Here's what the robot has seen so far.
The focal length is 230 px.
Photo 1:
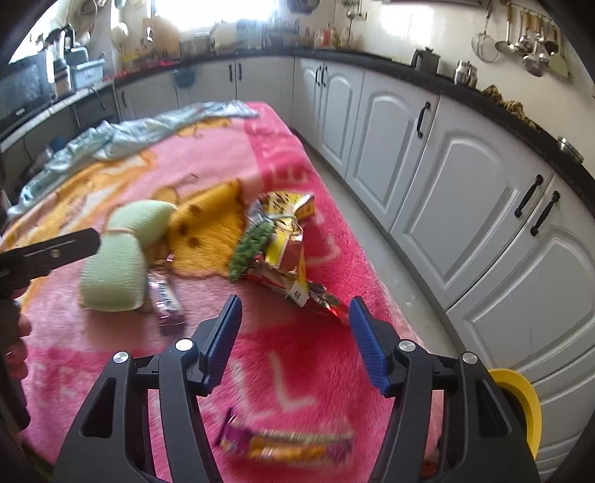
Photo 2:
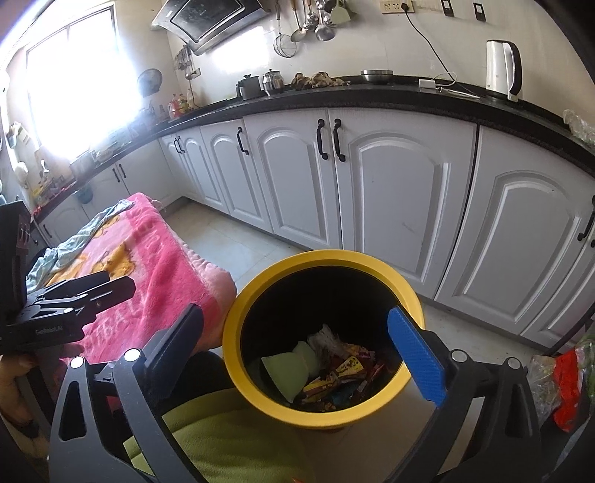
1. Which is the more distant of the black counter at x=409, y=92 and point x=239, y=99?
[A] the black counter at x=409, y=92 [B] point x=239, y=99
[B]
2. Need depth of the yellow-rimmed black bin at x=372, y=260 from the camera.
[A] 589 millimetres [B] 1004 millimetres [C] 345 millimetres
[C]
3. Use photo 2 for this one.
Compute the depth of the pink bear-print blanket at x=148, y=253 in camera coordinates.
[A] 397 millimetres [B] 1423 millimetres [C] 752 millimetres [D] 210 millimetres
[A]
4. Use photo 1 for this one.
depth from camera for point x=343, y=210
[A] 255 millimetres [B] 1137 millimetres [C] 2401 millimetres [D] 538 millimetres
[B]
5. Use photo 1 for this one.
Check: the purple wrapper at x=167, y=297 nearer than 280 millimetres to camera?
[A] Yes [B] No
[A]
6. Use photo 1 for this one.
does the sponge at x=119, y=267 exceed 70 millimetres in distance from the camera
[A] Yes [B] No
[A]
